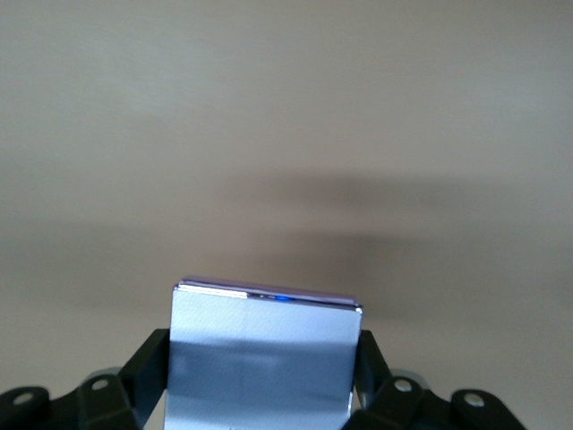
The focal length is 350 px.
[INFO] camera range to the surface at <55, 165>: 327 mm.
[INFO] camera range to the surface at <183, 68>: 312 mm.
[INFO] distance from camera to the surface at <551, 358>: 404 mm.
